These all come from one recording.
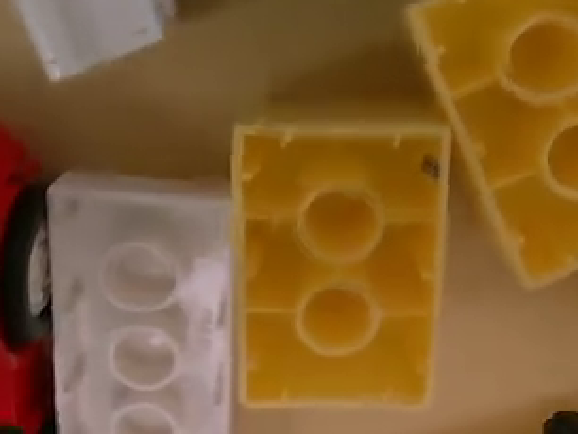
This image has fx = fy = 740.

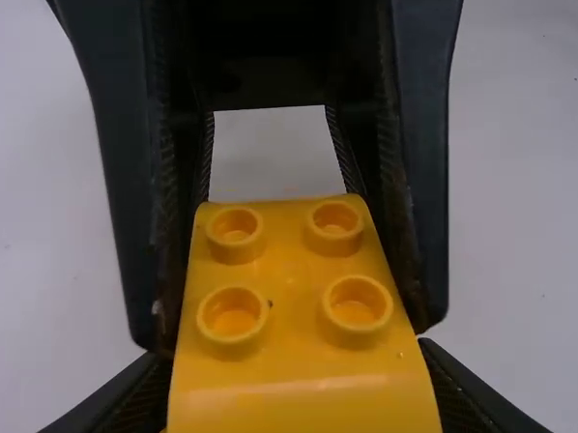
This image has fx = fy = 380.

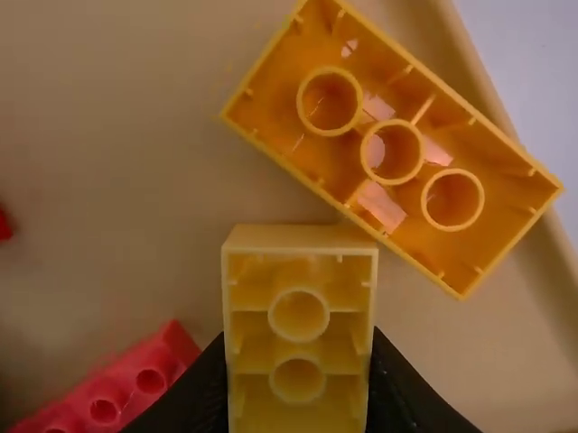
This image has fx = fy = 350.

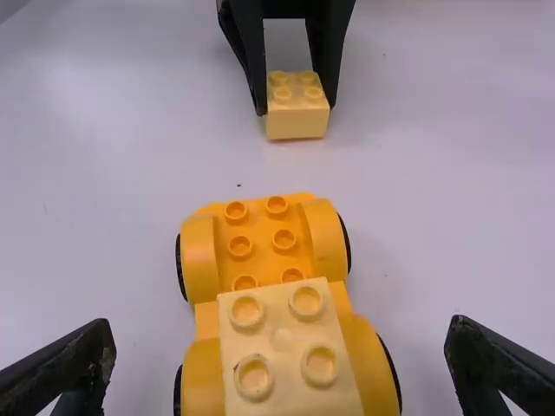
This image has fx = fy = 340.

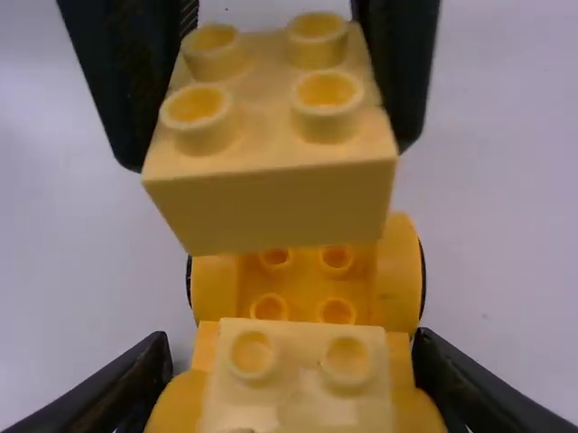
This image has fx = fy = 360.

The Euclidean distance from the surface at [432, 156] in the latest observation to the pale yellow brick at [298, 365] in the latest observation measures 11.6 cm.
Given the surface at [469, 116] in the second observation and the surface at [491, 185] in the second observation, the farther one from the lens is the surface at [469, 116] in the second observation.
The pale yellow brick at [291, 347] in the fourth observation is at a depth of 8.5 cm.
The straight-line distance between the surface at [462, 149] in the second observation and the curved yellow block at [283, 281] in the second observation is 15.5 cm.
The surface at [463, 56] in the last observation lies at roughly 19.3 cm from the camera.
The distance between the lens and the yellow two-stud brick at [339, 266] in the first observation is 11.8 cm.
